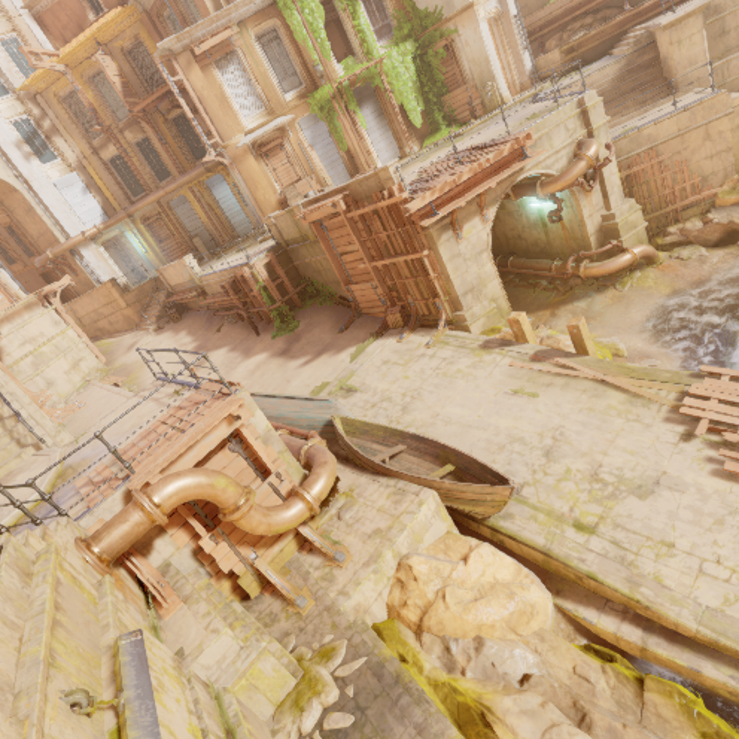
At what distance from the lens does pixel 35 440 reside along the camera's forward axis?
12.3 metres

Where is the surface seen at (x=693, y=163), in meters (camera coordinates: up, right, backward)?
(7.30, 11.48, -16.95)

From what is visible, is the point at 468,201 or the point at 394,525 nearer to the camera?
the point at 394,525

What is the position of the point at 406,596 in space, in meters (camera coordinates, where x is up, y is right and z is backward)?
(-4.12, 0.66, -8.54)

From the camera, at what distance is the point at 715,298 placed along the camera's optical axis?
15.4 meters

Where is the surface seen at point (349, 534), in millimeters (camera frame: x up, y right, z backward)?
(-3320, -403, -9525)

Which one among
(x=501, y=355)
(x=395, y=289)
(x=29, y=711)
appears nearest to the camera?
(x=29, y=711)

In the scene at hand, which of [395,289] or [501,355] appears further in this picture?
[395,289]

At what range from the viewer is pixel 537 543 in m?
9.13

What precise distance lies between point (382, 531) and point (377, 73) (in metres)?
22.9

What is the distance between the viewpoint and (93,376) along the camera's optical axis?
26081 millimetres

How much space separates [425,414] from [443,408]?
1.72 feet

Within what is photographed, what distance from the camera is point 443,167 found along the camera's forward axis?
16339mm

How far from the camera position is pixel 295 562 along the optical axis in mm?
9530

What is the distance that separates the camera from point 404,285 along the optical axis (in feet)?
56.3

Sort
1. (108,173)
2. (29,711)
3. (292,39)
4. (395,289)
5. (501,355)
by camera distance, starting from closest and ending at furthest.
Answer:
(29,711), (501,355), (395,289), (292,39), (108,173)

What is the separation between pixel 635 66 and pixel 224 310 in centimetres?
2116

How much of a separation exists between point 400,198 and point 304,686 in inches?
490

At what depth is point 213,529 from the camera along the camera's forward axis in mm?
8620

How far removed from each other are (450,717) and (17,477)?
1044 cm

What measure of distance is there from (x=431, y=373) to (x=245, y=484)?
24.0ft

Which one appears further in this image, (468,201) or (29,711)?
(468,201)

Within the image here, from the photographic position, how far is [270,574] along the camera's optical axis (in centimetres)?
900
